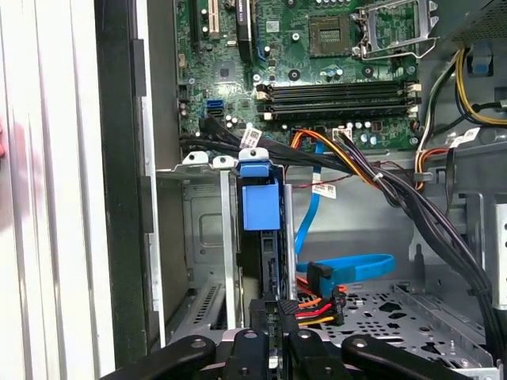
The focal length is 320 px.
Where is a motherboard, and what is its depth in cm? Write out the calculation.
Pixel: (273, 66)
Opposite edges: (178, 75), (417, 75)
Apparent span = 417 - 178 = 239 px
True span ~ 24.4 cm
Depth = focal length * true span / apparent span = 320 * 24.4 / 239 = 32.7 cm
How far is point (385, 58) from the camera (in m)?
0.315
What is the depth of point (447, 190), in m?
0.253
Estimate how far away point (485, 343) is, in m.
0.206
